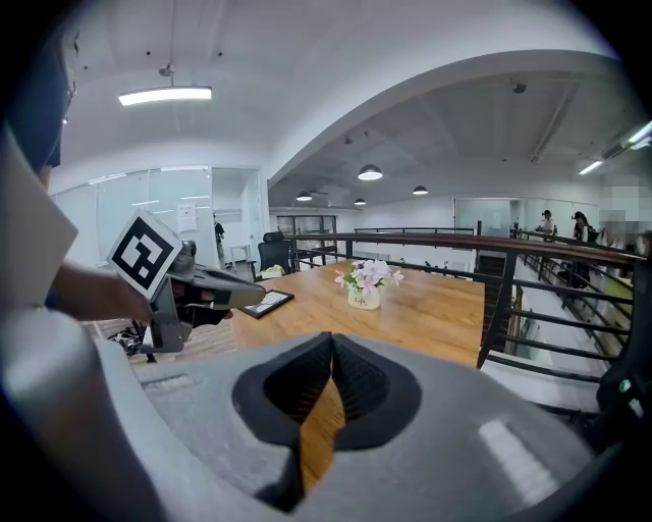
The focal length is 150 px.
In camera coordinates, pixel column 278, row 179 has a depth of 288 centimeters.
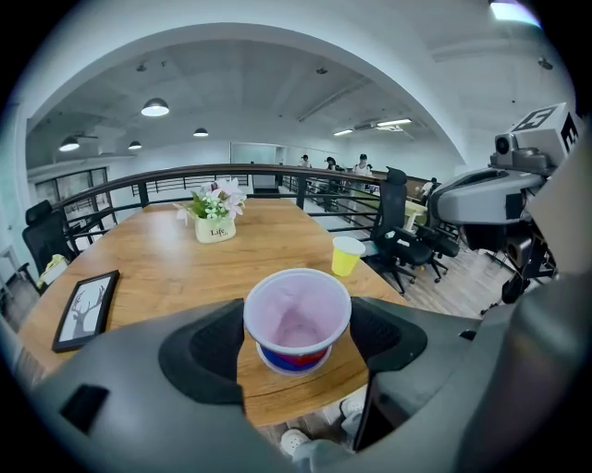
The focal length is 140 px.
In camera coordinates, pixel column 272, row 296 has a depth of 10 centimeters.
